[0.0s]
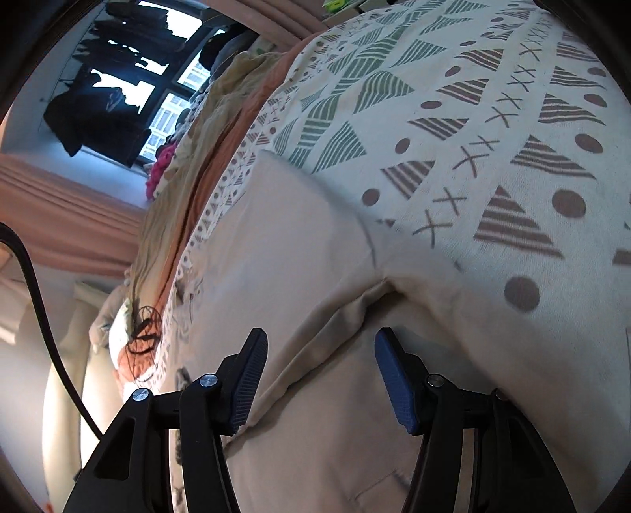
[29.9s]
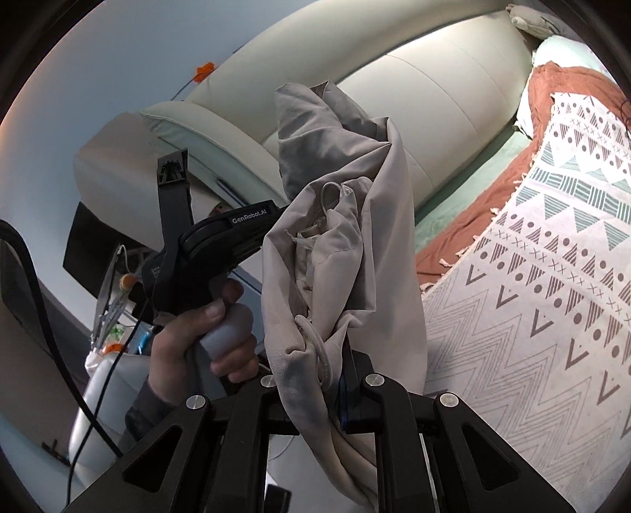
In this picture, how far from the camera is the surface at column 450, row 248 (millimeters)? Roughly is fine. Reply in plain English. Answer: I'd estimate 439 mm.
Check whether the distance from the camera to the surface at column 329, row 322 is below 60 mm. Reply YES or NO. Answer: NO
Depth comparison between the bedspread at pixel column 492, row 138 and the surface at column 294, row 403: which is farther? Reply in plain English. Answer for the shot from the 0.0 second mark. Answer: the surface at column 294, row 403
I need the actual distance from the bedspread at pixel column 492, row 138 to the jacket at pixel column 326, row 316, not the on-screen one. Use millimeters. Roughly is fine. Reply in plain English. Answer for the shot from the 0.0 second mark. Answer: Looks like 138 mm.
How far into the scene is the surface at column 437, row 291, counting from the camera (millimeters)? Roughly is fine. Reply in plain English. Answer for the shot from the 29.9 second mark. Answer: 398 mm, roughly.
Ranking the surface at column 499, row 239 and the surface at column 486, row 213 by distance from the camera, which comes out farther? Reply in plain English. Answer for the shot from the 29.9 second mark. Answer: The farther one is the surface at column 486, row 213.
